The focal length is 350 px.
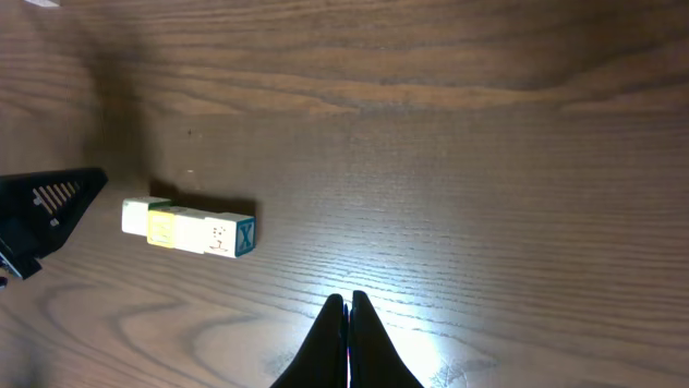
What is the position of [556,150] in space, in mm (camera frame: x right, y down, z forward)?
(141, -29, 235)

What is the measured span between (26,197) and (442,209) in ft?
1.03

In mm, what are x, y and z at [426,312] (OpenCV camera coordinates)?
(63, 90, 270)

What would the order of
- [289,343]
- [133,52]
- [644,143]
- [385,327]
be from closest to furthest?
[644,143], [385,327], [289,343], [133,52]

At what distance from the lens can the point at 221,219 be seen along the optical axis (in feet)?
0.94

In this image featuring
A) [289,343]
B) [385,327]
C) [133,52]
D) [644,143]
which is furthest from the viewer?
[133,52]

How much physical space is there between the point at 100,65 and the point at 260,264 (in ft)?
0.85

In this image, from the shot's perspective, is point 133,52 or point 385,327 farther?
point 133,52

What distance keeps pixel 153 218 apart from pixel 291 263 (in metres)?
0.13

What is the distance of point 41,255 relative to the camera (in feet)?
0.89

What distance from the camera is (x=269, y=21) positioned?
0.29m

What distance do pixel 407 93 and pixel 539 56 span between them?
0.09 meters

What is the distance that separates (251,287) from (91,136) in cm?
23.4

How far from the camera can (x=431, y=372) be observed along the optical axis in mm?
272

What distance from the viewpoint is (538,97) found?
0.775 feet

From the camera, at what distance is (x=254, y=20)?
295 millimetres

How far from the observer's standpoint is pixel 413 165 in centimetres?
26.4

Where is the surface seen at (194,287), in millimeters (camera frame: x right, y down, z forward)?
(-143, 89, 335)

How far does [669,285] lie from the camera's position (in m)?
0.22

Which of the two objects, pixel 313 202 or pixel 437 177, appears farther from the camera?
pixel 313 202

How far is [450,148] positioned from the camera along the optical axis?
0.839ft

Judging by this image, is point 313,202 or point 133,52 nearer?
point 313,202

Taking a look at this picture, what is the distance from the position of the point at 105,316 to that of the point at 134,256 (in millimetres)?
84
